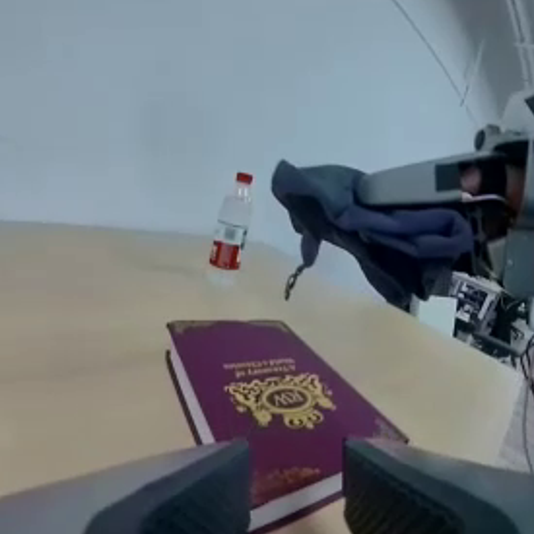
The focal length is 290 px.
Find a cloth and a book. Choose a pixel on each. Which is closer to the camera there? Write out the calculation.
Cloth: at (404, 249), depth ~ 20.5 cm
Book: at (249, 381), depth ~ 25.3 cm
Depths: 20.5 < 25.3
Closer: cloth
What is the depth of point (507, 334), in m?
2.966
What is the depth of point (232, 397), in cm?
22.8
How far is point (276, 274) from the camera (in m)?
0.824
